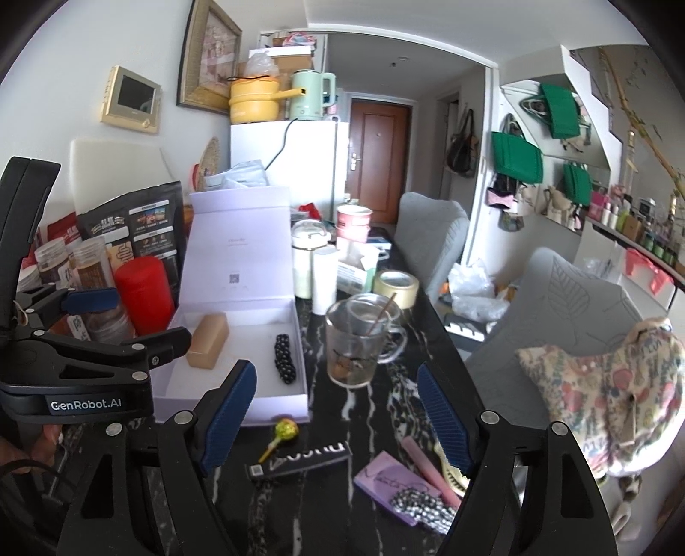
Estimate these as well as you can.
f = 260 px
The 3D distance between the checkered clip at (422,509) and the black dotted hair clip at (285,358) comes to 28.3 cm.
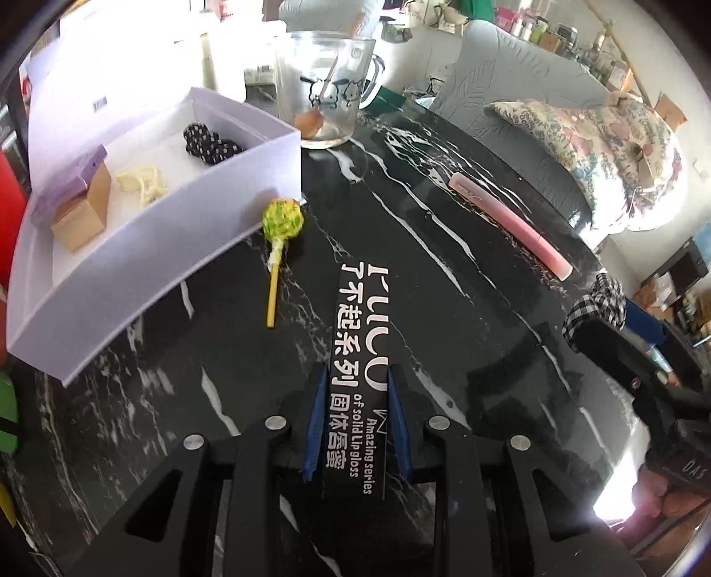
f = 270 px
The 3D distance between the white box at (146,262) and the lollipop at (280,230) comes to 8.0 cm.
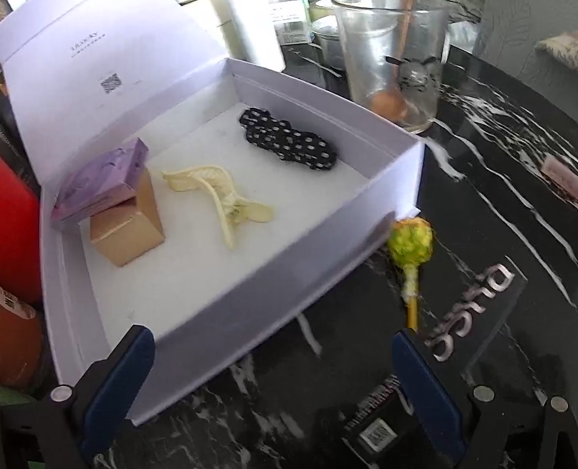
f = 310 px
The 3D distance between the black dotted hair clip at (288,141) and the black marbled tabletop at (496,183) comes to 16.1 cm.
